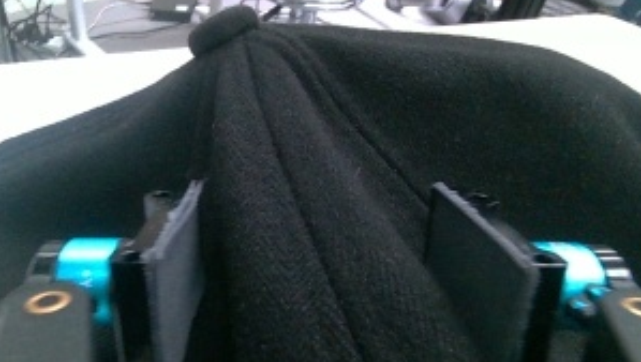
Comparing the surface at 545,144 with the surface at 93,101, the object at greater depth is the surface at 93,101.
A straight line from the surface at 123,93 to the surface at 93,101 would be 2.2 centimeters long.
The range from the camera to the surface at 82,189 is 12.4 centimeters.
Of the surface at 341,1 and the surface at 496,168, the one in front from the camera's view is the surface at 496,168.
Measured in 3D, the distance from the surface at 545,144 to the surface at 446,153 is 2.7 centimeters.
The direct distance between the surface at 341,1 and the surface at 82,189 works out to 126.4 centimeters.
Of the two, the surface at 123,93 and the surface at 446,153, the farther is the surface at 123,93.
